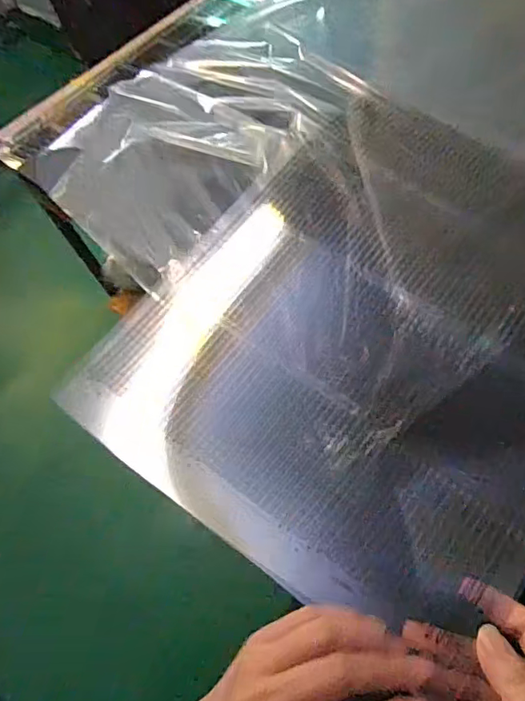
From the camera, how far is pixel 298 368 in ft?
1.24

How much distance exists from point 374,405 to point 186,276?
19.7 cm

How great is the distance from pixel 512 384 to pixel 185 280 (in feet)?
0.91

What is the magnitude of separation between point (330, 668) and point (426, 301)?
10.52 inches

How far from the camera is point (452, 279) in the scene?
391 mm

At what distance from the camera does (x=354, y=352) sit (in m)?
0.38

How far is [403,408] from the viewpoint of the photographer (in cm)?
35.0

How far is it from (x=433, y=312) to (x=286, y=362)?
121 millimetres

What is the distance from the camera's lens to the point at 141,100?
0.54m

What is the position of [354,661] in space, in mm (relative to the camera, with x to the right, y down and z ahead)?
(45, 149, 225)

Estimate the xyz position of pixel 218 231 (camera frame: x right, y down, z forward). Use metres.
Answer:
(-0.033, -0.103, 0.465)

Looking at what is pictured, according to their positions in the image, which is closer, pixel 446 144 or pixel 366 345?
pixel 366 345

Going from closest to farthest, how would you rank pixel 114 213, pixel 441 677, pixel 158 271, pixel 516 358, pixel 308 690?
1. pixel 308 690
2. pixel 441 677
3. pixel 516 358
4. pixel 158 271
5. pixel 114 213

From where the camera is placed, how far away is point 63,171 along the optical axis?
53.5cm

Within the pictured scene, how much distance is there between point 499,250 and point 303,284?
16.9 centimetres

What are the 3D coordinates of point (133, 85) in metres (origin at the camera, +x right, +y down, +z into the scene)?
(-0.124, -0.268, 0.563)

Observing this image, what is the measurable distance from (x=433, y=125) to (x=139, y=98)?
294 mm

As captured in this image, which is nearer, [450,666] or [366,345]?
[450,666]

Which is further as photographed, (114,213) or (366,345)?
(114,213)

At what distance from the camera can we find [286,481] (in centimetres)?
34.1

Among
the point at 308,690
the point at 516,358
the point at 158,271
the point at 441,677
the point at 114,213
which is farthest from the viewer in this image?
the point at 114,213

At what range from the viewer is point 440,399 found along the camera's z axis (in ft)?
1.14

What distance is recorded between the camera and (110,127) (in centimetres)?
53.0
